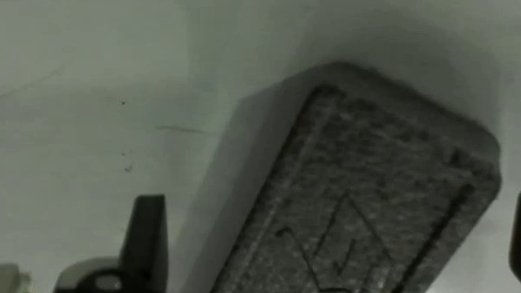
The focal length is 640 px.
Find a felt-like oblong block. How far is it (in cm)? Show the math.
Location: (355, 212)
Endpoints: (265, 181), (441, 269)
Size in pixels = √((441 - 265)² + (269 - 181)²) = 197 px
Physical size ≈ 5.0 cm
Depth = focal length · physical size / size in pixels = 640 · 5.0 / 197 = 16.2 cm
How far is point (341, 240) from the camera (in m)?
0.17
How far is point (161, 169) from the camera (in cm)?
21.0
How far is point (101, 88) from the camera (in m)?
0.21
